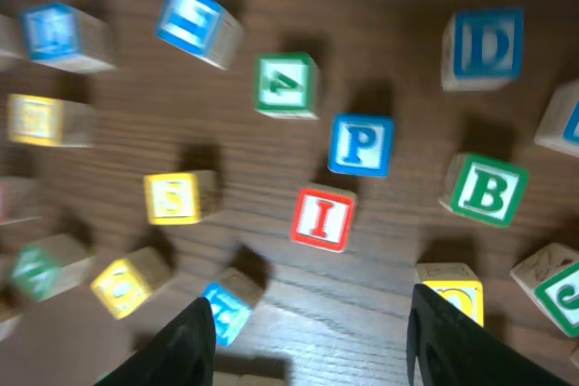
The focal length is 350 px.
**How far to the side of the end effector does the yellow block seen at (171, 188) lie, in m? Digits only. Positive means left.**
0.077

**how to center the jaws on the blue-framed block seen at (363, 131)? left or right, up or down, how much
[m] Digits only. Count left and down as positive.**
[-0.031, -0.025]

**pointing at the green-faced cube seen at (485, 183): required horizontal and vertical move
[m] Digits only. Count left and down as positive.**
[-0.090, -0.004]

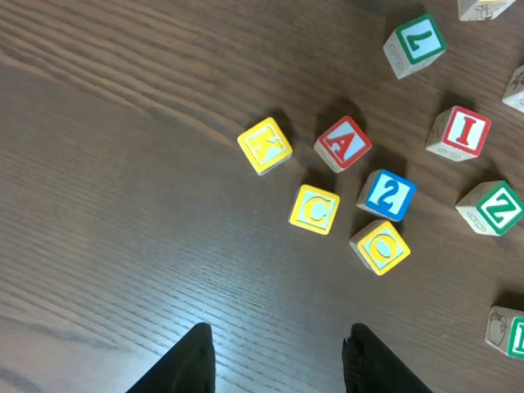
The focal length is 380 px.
**How far to the side of the end effector does the green-faced cube seen at (415, 46) lie, in m? Digits only. Use signs: + is left.**
-0.101

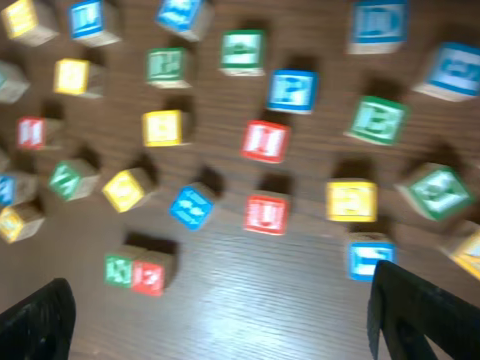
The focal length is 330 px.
**How far to the side of the end effector does the blue-framed block seen at (293, 83) lie, in m? Digits only. Positive means left.**
-0.062

